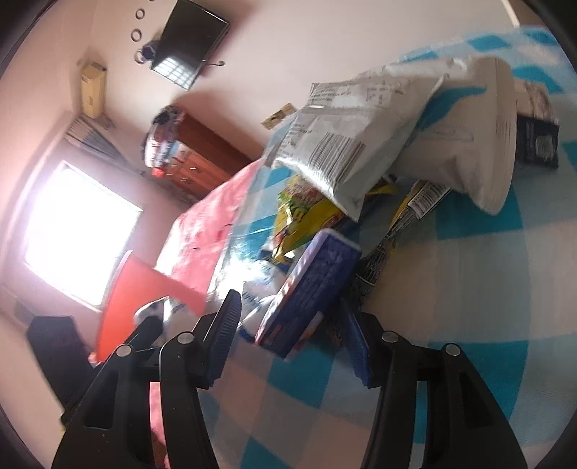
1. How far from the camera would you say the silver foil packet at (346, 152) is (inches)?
4.8 in
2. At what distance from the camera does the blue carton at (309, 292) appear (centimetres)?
11.3 cm
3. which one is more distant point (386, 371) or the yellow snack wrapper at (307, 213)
the yellow snack wrapper at (307, 213)
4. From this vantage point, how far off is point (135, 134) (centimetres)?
205.2 cm
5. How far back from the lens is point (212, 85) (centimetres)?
133.9 cm
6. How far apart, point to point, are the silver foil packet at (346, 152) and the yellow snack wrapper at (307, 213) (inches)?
2.2 in
